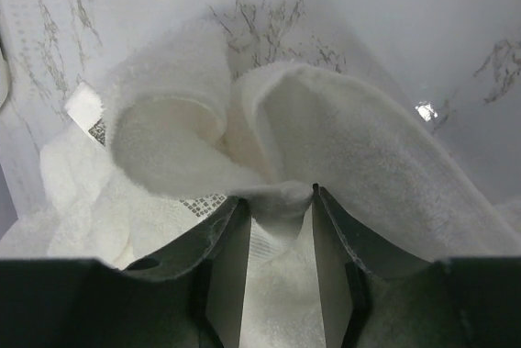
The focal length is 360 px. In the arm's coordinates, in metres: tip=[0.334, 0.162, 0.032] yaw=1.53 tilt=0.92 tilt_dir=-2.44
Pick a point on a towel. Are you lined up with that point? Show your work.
Towel: pixel (188, 134)
Spot straight below the gripper: (280, 195)
Gap right in the image ≈ -0.030 m
Gap up in the image ≈ 0.025 m
Image right, in the arm's axes = (cos(yaw), sin(yaw)) = (cos(1.53), sin(1.53)) = (0.041, 0.999)
Image up, in the arm's axes = (-sin(yaw), cos(yaw)) = (-0.999, 0.041)
Move = gap right * image right + gap up * image up = -0.030 * (0.041, 0.999) + 0.025 * (-0.999, 0.041) = (-0.026, -0.029) m
Target = tip + move = (0.334, 0.162) + (-0.026, -0.029) = (0.308, 0.133) m
Length of the move = sqrt((-0.026)^2 + (-0.029)^2) = 0.039 m
Lined up (within 0.02 m)? 0.039 >= 0.02, so no
